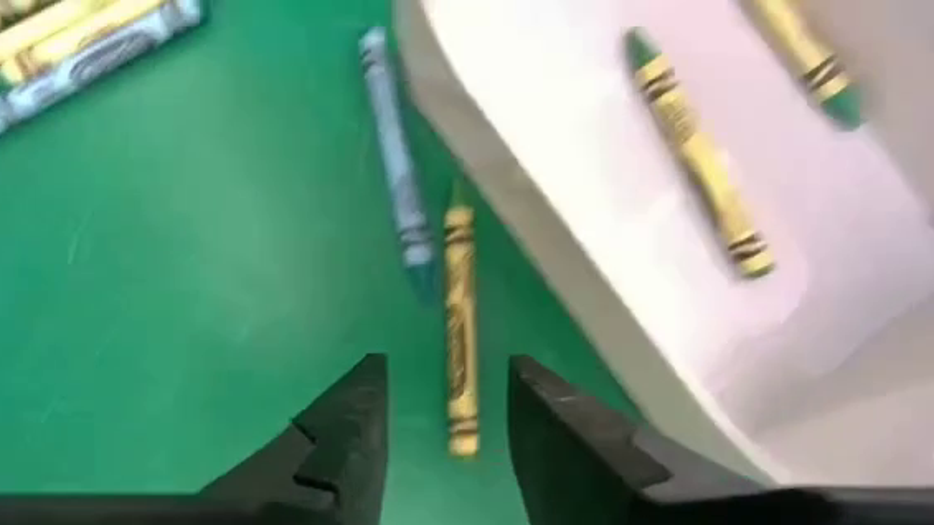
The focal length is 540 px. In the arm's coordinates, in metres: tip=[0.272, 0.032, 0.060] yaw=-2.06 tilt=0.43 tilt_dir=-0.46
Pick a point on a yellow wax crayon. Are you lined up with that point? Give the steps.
Yellow wax crayon: pixel (459, 327)
Going straight down, the gripper lands at: (443, 364)
Gap right in the picture ≈ 0.005 m
Gap up in the picture ≈ 0.012 m
Picture right, in the arm's axes = (cos(yaw), sin(yaw)) = (cos(-2.06), sin(-2.06)) = (-0.470, -0.883)
Picture up, in the arm's axes = (-sin(yaw), cos(yaw)) = (0.883, -0.470)
Move = gap right × picture right + gap up × picture up = 0.005 × (-0.470, -0.883) + 0.012 × (0.883, -0.470) = (0.008, -0.010) m
New position = tip + move = (0.272, 0.032) + (0.008, -0.010) = (0.280, 0.022) m
Length of the move = √(0.008² + (-0.010)²) = 0.013 m
Lined up (within 0.02 m)? 0.013 < 0.02, so yes
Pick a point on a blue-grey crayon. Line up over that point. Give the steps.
Blue-grey crayon: pixel (396, 164)
Going straight down, the gripper lands at: (443, 364)
Gap right in the picture ≈ -0.016 m
Gap up in the picture ≈ 0.064 m
Picture right, in the arm's axes = (cos(yaw), sin(yaw)) = (cos(-2.06), sin(-2.06)) = (-0.470, -0.883)
Picture up, in the arm's axes = (-sin(yaw), cos(yaw)) = (0.883, -0.470)
Move = gap right × picture right + gap up × picture up = -0.016 × (-0.470, -0.883) + 0.064 × (0.883, -0.470) = (0.064, -0.016) m
New position = tip + move = (0.272, 0.032) + (0.064, -0.016) = (0.336, 0.016) m
Length of the move = √(0.064² + (-0.016)²) = 0.066 m
Lined up before the move (within 0.02 m)? 0.066 ≥ 0.02, so no
